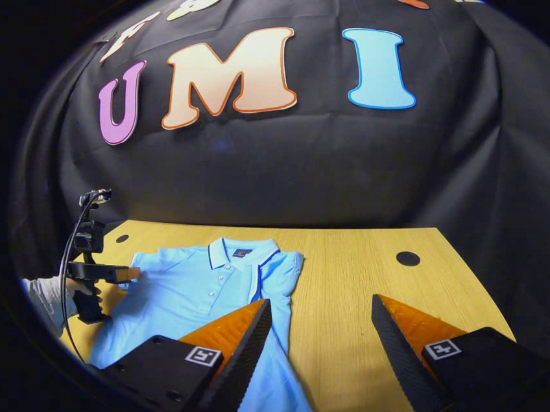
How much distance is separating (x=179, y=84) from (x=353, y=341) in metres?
0.704

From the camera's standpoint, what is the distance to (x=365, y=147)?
427 millimetres

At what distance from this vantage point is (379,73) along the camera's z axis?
344 mm

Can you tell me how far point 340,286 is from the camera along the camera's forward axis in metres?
0.330

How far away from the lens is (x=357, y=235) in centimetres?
47.1

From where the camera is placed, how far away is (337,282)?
1.112ft

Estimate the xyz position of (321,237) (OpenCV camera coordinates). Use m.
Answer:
(0.111, 0.087, 0.488)

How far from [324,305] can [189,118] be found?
549 millimetres

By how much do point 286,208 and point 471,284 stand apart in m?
0.480

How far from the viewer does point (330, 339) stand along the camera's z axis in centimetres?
23.0

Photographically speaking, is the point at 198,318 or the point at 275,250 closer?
the point at 198,318

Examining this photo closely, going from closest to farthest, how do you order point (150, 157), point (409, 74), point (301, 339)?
point (301, 339) → point (409, 74) → point (150, 157)

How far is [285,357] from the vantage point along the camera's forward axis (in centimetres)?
20.7

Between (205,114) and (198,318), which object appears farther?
(205,114)

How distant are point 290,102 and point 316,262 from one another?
15.81 inches

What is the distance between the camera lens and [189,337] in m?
0.085

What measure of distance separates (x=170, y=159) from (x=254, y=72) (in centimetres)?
33.2

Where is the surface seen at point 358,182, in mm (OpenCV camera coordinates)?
(201, -67, 469)

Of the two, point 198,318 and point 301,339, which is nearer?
point 301,339

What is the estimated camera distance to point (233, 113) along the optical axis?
17.43 inches

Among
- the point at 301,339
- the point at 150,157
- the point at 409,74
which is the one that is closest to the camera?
the point at 301,339

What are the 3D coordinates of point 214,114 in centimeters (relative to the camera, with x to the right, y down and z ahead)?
(-15.9, -25.0, 44.6)

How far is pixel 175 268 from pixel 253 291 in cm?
21.2
